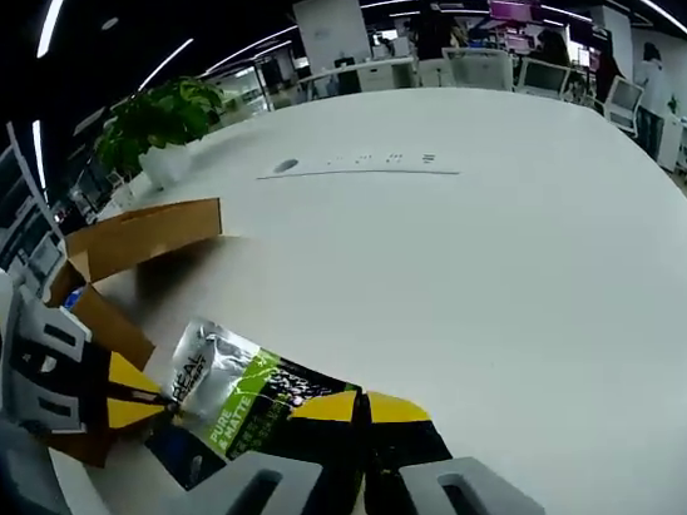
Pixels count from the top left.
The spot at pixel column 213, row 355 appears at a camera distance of 6.5 inches.
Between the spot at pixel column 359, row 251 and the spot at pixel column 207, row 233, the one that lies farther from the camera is the spot at pixel column 207, row 233.
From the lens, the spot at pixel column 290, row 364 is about 5.9 inches away.
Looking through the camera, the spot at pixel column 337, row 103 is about 28.5 inches away.
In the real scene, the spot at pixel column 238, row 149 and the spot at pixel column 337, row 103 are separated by 13.5 inches, point to point.
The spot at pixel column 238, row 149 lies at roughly 23.6 inches from the camera.
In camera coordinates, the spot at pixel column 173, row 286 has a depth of 9.8 inches.
